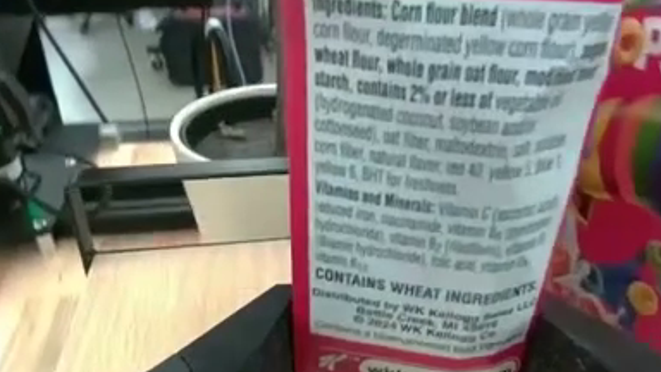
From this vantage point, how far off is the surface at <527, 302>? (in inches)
Its depth is about 3.4 inches.

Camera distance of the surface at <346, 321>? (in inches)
Approximately 3.5 inches.

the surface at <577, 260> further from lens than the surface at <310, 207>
Yes.

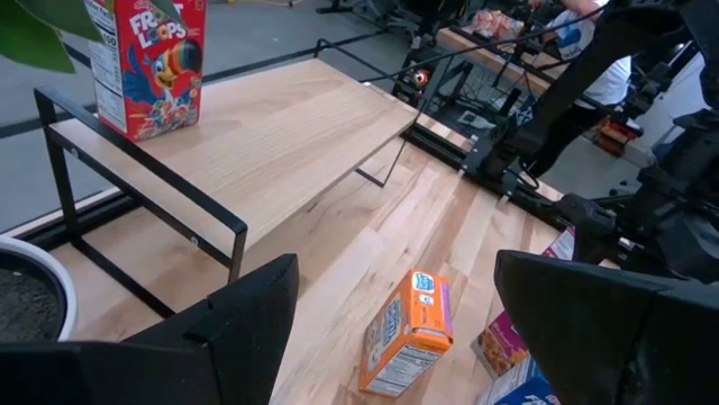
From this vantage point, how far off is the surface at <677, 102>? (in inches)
Its depth is about 122.7 inches.

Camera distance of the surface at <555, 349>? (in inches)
Approximately 3.1 inches.

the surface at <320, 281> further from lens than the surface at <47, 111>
Yes.

